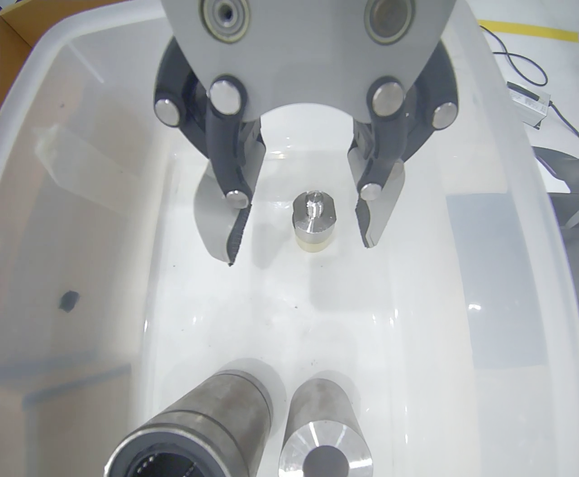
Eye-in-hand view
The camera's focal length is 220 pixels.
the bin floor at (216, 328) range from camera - 0.143 m
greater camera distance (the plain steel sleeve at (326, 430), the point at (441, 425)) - The point at (441, 425)
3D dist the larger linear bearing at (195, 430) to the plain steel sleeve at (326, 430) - 0.050 m
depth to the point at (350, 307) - 0.143 m
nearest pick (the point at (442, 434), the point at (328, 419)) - The point at (328, 419)
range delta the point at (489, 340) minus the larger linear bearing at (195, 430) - 0.062 m
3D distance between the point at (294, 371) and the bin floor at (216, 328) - 0.058 m
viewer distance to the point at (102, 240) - 0.118 m
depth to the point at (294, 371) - 0.135 m
